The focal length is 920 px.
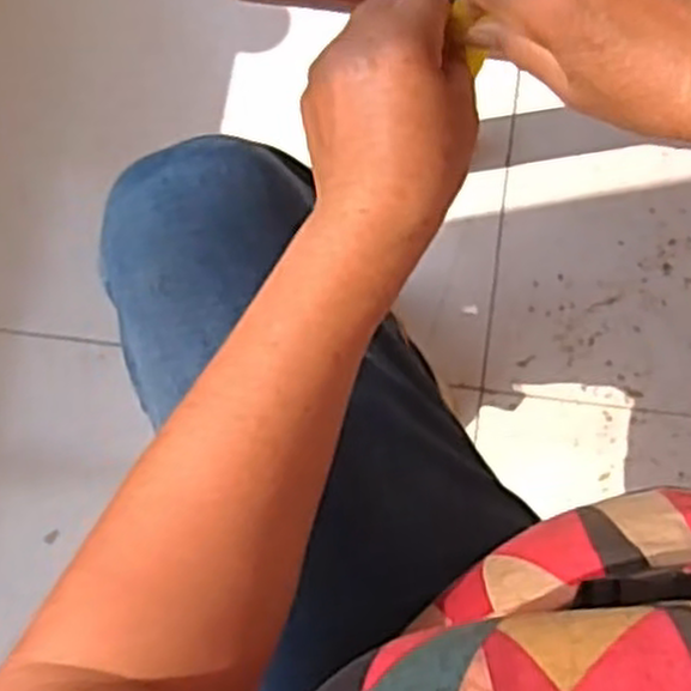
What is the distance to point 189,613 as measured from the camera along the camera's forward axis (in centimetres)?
32.6

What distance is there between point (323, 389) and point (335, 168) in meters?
0.093

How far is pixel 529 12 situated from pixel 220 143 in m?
0.192

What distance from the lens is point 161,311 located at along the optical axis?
0.437 m

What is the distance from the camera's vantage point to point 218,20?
3.273 feet

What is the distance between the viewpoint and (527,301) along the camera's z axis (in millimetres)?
902

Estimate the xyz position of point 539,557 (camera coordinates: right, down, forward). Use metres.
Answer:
(0.087, 0.093, 0.405)

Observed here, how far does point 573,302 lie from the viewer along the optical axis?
2.950ft

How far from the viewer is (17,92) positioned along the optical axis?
101.5cm

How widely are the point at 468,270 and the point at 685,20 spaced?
614 millimetres

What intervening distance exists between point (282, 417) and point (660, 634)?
0.150 m

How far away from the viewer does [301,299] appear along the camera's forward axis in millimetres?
354

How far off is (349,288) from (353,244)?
17mm

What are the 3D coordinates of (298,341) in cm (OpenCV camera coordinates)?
(-1.6, -0.2, 34.7)

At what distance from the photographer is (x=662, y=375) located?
0.876 metres

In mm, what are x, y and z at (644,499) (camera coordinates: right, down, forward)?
(141, 72, 420)

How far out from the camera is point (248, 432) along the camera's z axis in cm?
34.1

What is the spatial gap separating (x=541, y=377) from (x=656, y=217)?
20.5 cm
